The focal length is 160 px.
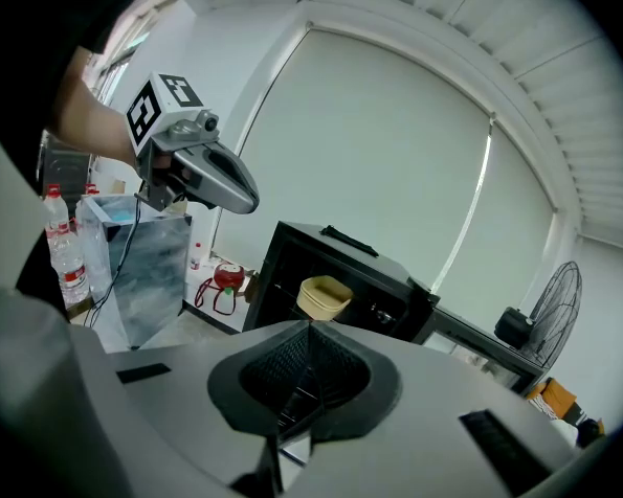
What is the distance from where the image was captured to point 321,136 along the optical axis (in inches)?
36.17

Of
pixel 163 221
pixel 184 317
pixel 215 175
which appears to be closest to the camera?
pixel 215 175

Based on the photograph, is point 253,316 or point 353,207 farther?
point 353,207

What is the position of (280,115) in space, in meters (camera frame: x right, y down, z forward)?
(-0.219, -0.941, 0.903)

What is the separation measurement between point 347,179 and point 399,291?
0.865 m

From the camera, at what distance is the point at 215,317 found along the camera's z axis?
1.044 meters

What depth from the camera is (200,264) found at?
41.49 inches

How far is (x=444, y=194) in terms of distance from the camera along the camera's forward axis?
919mm

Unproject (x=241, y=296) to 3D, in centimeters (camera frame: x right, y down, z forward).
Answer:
(-47.9, 32.9, 100.9)

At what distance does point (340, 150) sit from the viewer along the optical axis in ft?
3.050

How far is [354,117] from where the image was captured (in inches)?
34.16

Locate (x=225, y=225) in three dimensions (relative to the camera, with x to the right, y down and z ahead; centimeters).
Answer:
(-66.0, -18.0, 112.1)

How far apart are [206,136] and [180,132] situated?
43 mm

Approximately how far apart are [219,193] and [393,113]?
1.308 meters

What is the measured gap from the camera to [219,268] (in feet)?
3.470

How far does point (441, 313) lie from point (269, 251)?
39.2cm

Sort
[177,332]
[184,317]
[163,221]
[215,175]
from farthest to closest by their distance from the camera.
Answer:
1. [184,317]
2. [177,332]
3. [163,221]
4. [215,175]

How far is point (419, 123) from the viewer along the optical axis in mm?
825

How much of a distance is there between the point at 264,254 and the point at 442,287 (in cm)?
144.6

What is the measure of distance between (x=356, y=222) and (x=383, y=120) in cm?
75.0

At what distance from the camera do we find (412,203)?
0.962 metres

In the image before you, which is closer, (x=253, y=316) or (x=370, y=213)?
(x=253, y=316)

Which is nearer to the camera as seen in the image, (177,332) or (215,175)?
(215,175)
